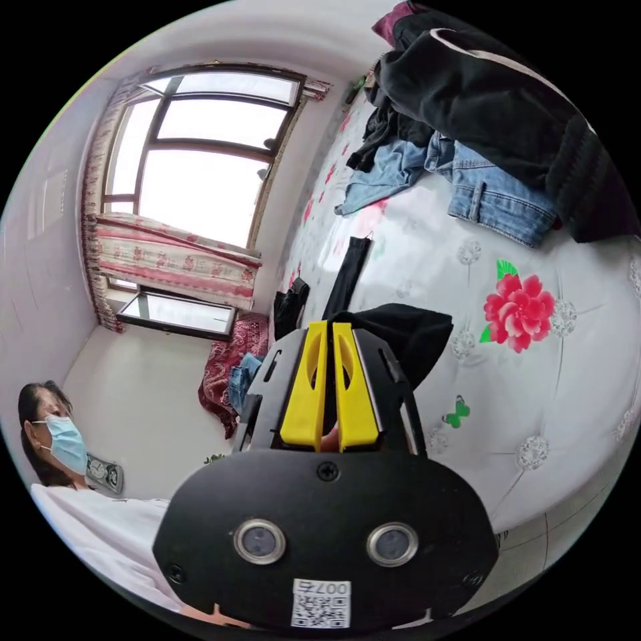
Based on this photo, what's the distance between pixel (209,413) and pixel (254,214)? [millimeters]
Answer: 1802 mm
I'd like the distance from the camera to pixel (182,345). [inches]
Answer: Around 64.0 in.
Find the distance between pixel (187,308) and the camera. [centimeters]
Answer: 172.2 cm or so.
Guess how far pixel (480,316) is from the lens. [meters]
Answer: Its depth is about 0.150 m.
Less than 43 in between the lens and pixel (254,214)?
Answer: No
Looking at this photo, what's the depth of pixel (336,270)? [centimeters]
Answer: About 51.6 cm.
